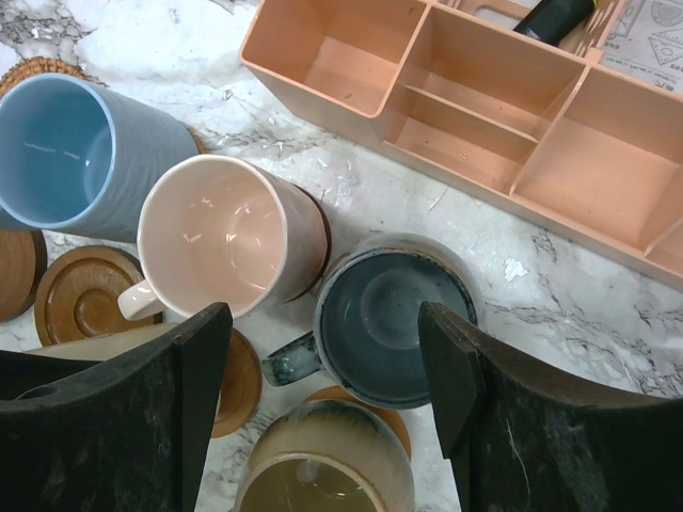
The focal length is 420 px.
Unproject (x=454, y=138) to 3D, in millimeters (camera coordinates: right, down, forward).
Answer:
(73, -79, 276)

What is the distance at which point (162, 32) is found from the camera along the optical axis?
0.327 meters

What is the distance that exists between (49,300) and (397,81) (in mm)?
320

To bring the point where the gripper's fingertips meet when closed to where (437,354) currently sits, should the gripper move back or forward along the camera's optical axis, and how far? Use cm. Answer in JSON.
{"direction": "back", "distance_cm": 2.7}

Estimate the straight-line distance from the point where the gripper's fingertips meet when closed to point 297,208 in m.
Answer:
0.099

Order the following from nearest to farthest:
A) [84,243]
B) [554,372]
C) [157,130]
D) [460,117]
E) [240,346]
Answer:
1. [554,372]
2. [460,117]
3. [157,130]
4. [240,346]
5. [84,243]

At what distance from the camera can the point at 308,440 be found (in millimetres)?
219

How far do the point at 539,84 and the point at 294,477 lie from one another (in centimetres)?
28.0

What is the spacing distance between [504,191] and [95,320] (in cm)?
32.1

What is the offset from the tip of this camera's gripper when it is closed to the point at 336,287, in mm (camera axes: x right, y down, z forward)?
(3, -3, 67)

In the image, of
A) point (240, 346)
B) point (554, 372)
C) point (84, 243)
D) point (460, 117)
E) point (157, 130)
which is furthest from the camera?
point (84, 243)

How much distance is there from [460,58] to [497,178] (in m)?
0.078

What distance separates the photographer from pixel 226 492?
0.322 meters

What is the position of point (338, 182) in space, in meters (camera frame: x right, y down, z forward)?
(-0.003, -0.054, 0.302)

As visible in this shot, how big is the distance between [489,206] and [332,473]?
21.2 centimetres

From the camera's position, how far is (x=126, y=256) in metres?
0.327

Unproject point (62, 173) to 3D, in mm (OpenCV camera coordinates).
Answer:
(-201, -60, 297)

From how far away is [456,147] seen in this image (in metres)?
0.276

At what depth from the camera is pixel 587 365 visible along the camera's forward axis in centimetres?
27.4

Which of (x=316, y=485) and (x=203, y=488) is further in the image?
(x=203, y=488)

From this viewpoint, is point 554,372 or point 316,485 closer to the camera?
point 554,372

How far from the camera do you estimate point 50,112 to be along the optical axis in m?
0.267

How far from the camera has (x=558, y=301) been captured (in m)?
0.276

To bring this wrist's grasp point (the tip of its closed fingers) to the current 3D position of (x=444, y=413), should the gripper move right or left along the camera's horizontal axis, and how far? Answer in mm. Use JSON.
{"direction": "right", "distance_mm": 35}

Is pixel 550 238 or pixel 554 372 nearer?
pixel 554 372

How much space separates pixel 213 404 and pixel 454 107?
0.191 metres

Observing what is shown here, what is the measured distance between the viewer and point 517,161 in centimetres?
26.4
